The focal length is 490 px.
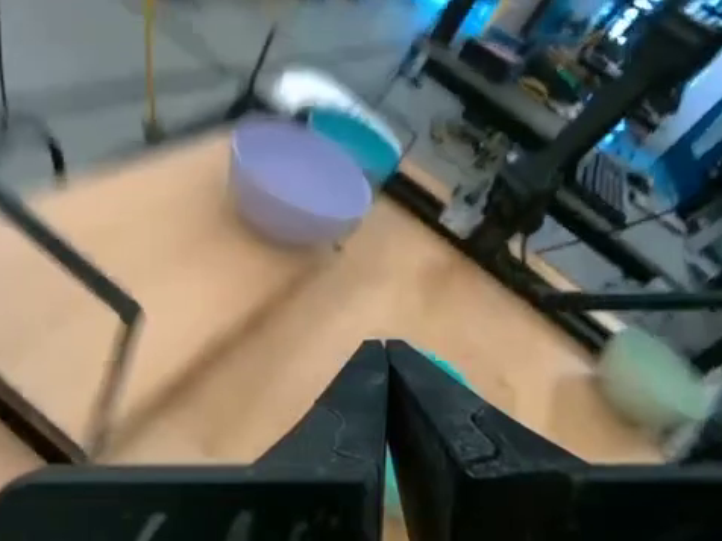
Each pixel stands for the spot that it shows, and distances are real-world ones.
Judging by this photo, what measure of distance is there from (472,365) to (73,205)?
448 mm

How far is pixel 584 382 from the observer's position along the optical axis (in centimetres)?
69.6

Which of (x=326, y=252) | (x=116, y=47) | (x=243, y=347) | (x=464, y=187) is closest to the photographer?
(x=243, y=347)

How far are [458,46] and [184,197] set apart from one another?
67.3cm

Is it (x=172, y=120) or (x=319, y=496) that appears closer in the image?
(x=319, y=496)

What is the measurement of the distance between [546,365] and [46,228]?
62.7 centimetres

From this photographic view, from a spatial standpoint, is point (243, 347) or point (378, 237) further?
point (378, 237)

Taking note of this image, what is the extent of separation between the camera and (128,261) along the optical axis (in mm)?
371

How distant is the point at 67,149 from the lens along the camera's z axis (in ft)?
5.066

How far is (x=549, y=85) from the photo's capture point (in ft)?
3.151

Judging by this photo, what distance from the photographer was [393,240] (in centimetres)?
67.2

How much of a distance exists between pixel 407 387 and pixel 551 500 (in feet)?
0.139

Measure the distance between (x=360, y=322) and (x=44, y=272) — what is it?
30.3cm

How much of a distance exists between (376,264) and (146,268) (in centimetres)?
30.5

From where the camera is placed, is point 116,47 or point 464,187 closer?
point 464,187

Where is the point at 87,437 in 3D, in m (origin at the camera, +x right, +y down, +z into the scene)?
(-0.161, 0.098, 0.280)

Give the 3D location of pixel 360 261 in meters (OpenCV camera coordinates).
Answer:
(-0.002, -0.011, 0.602)

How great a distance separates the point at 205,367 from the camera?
1.300 ft

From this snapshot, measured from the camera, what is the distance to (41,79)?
5.547 ft

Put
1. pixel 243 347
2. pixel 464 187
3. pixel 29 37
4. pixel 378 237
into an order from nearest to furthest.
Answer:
pixel 243 347 → pixel 378 237 → pixel 464 187 → pixel 29 37

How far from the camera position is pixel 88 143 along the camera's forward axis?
1.611 m

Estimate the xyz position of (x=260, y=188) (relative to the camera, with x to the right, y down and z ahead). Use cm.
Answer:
(-8.9, -7.2, 43.0)

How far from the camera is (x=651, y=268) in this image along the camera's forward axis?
94.6 cm
